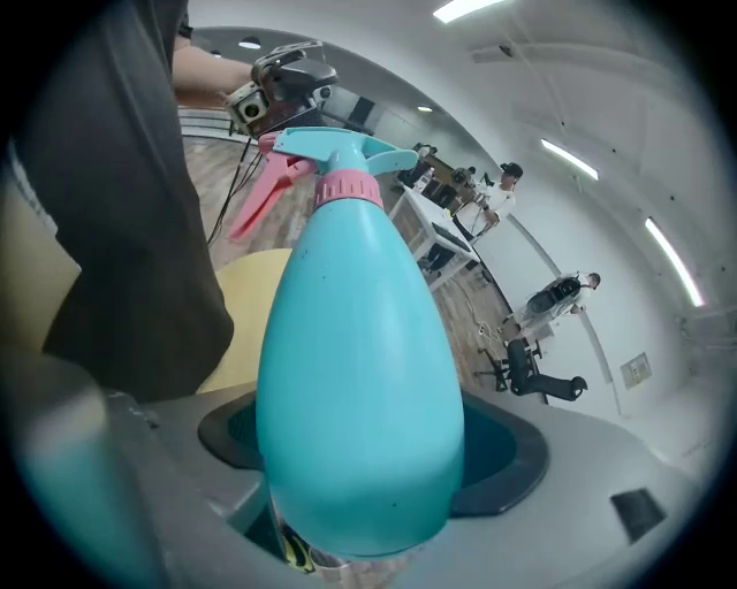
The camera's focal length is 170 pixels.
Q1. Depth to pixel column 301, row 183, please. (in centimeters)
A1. Roughly 245 centimetres.

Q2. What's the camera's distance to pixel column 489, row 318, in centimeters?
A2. Around 300 centimetres.

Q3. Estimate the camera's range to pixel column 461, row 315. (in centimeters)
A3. It's 247 centimetres away.

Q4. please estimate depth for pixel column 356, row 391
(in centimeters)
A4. About 4 centimetres from the camera.

